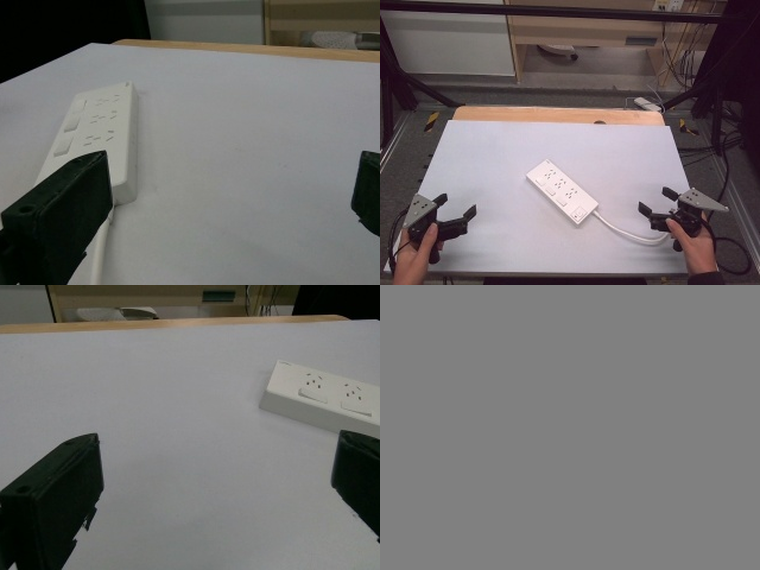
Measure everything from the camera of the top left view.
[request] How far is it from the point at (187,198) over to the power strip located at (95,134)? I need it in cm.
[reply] My estimate is 13.2 cm.
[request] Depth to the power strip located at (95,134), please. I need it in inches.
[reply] 11.2 in.
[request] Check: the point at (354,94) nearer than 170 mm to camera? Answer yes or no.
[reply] No
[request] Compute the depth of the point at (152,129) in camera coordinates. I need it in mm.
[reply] 315 mm.
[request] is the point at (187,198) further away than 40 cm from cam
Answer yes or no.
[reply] No
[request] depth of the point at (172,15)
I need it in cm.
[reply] Looks like 172.0 cm.
